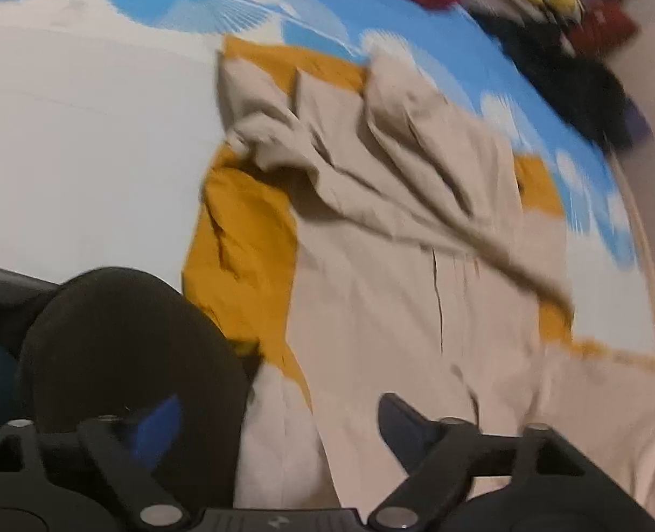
[INFO] the surface at (486, 393) depth (from camera): 48.3 cm
[INFO] distance from camera to the surface at (217, 26): 52.6 cm
[INFO] distance between the surface at (109, 0) and the surface at (618, 325): 123.5 cm
[INFO] depth separation the surface at (12, 235) to the surface at (109, 0): 16.3 cm
[INFO] the surface at (618, 325) depth beyond the surface at (363, 124): 28.5 cm
[INFO] the surface at (587, 302) z-depth: 74.2 cm
[INFO] d(the surface at (12, 235), the surface at (217, 26)): 43.3 cm
